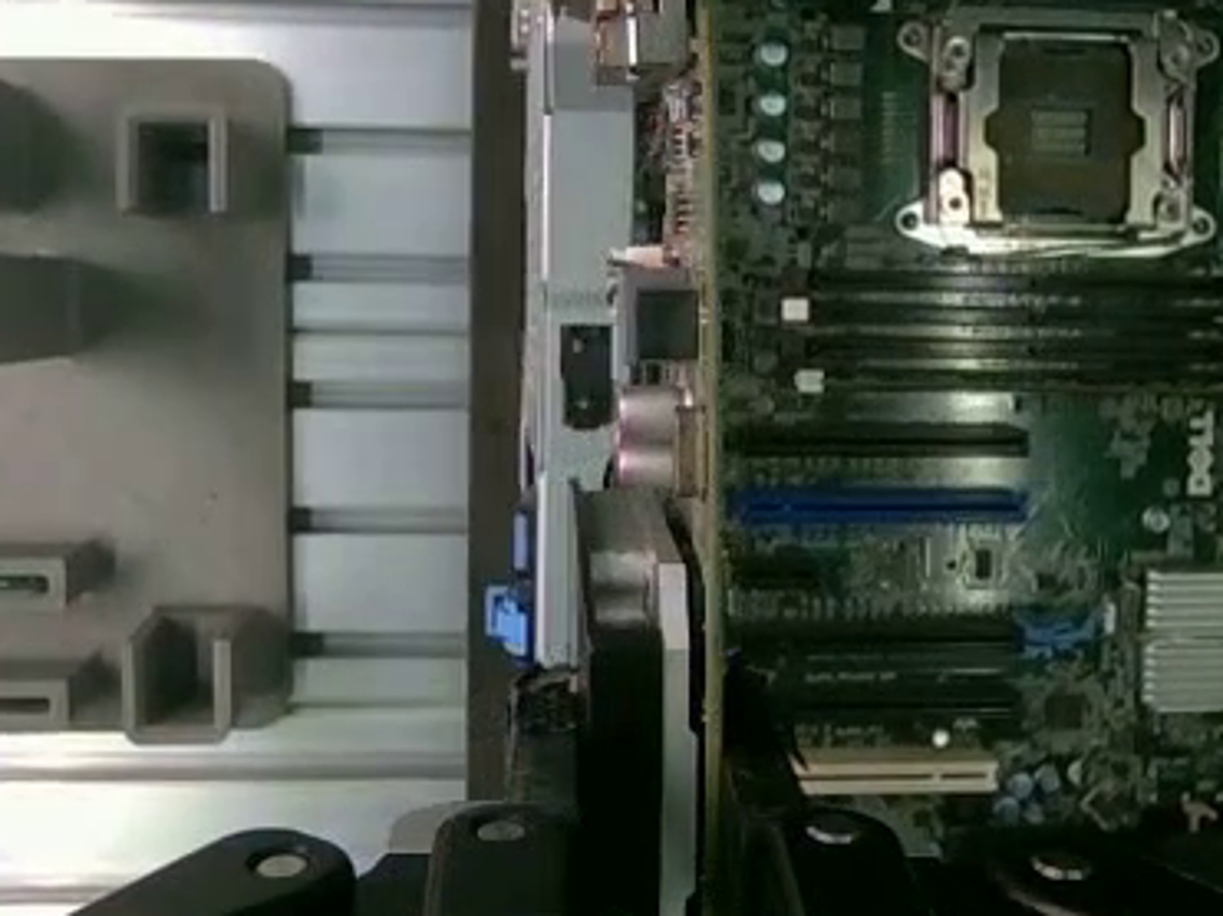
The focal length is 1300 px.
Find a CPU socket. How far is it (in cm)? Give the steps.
Position in the image: (1059, 103)
Edges: (932, 129), (1193, 134)
Apparent span = sqrt((1193 - 932)**2 + (134 - 129)**2) = 261 px
Physical span ~ 8.2 cm
Depth = focal length * physical span / apparent span = 1300 * 8.2 / 261 = 40.8 cm
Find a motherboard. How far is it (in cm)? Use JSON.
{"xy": [1089, 159], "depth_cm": 40.0}
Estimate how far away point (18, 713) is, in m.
0.381
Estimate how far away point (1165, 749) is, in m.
0.412
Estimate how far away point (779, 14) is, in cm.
39.4
